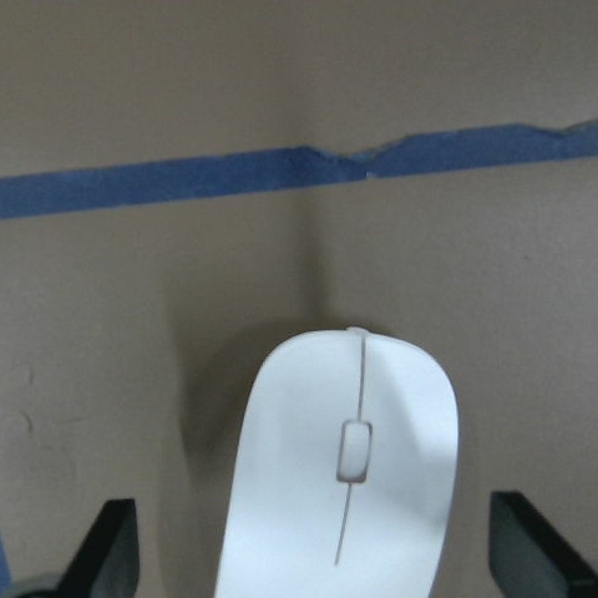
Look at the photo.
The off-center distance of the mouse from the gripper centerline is 0.8 cm to the right.
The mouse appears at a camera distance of 15.0 cm.
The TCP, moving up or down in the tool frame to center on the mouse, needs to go 1.1 cm up.
